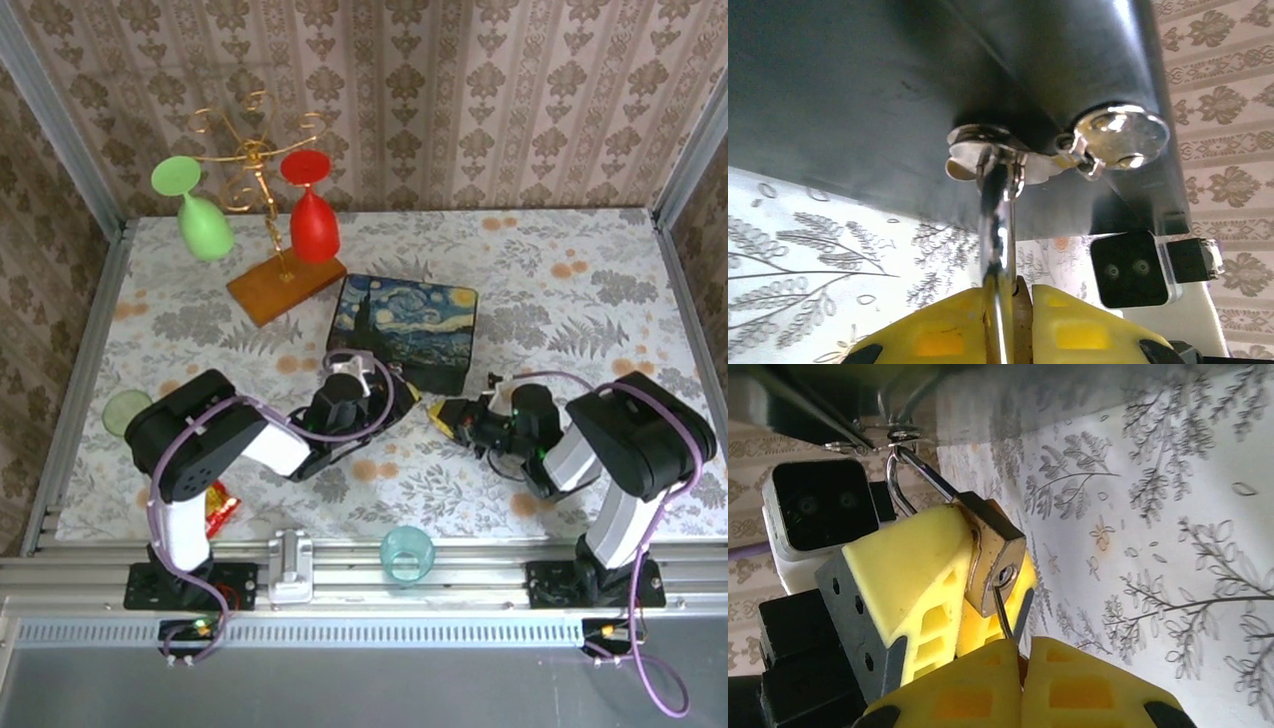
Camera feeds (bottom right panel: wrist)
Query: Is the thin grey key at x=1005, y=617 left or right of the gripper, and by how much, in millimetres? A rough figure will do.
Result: For the thin grey key at x=1005, y=617: 5mm left.
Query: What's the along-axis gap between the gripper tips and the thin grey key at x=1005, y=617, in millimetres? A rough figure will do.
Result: Approximately 27mm.
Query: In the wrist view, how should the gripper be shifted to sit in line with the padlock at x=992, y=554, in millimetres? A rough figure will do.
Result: Approximately 8mm left and 15mm up.
